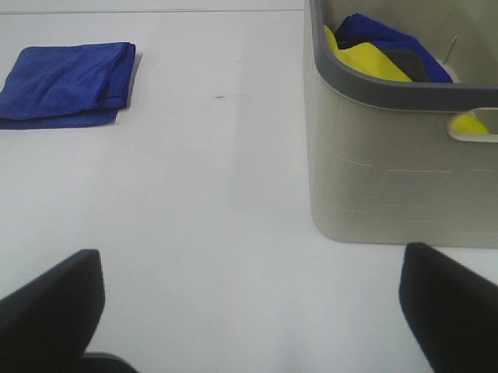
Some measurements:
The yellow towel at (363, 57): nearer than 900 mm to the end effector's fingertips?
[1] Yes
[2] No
[1] Yes

